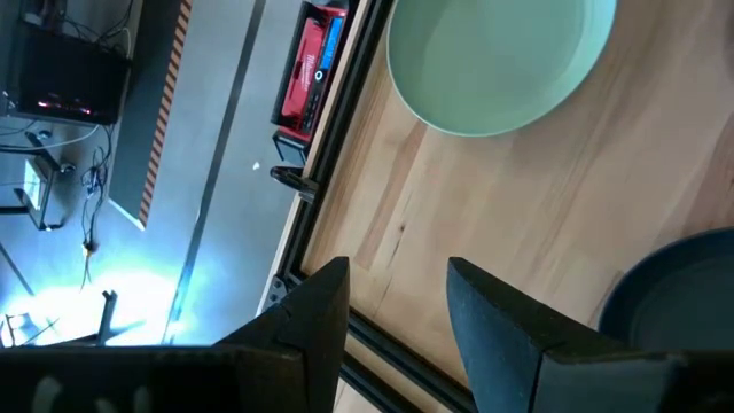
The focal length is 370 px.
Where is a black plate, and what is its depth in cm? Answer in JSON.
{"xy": [669, 308], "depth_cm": 28.0}
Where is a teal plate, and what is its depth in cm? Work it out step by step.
Position in the image: (493, 57)
Edges: (390, 68), (591, 68)
Size in the image = 591 - 390 = 201 px
Real size ≈ 18.2 cm
Distance = focal length × real size / size in the image = 370 × 18.2 / 201 = 33.5 cm
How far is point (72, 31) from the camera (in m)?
2.43
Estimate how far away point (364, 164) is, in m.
0.44
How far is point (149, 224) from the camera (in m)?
2.33
